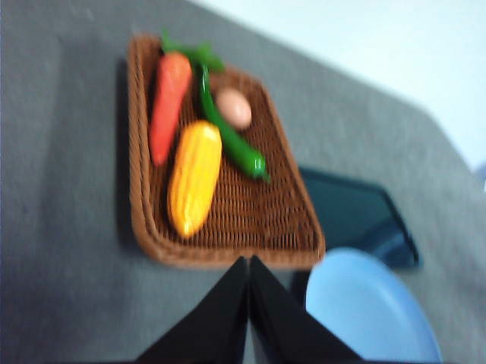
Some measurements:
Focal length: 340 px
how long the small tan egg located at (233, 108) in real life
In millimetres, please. around 66 mm
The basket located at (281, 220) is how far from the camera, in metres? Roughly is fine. around 0.39 m
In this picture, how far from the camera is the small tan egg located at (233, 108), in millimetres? around 450 mm
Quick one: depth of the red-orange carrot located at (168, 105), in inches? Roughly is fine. around 15 in
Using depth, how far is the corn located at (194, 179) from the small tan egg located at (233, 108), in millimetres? around 159 mm
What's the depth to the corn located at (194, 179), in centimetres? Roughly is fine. around 33 cm
